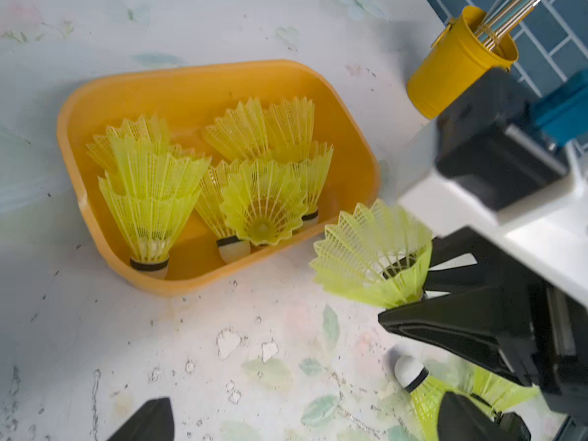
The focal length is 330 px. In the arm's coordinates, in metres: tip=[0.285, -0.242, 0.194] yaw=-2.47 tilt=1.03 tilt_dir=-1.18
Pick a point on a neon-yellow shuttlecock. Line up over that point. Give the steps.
Neon-yellow shuttlecock: at (374, 251)
Spot straight below the gripper: (202, 405)
Error right in the picture ≈ 0.066 m
Error up in the picture ≈ 0.072 m
Picture right, in the arm's axes = (cos(yaw), sin(yaw)) = (cos(-2.47), sin(-2.47)) = (-0.783, -0.622)
Picture up, in the arm's axes = (-sin(yaw), cos(yaw)) = (0.622, -0.783)
Move = error right × picture right + error up × picture up = 0.066 × (-0.783, -0.622) + 0.072 × (0.622, -0.783) = (-0.007, -0.097) m
New position = tip + move = (0.285, -0.242) + (-0.007, -0.097) = (0.278, -0.339) m
Distance to move = √((-0.007)² + (-0.097)²) = 0.097 m
Lined up before moving (within 0.02 m)? 0.097 ≥ 0.02, so no
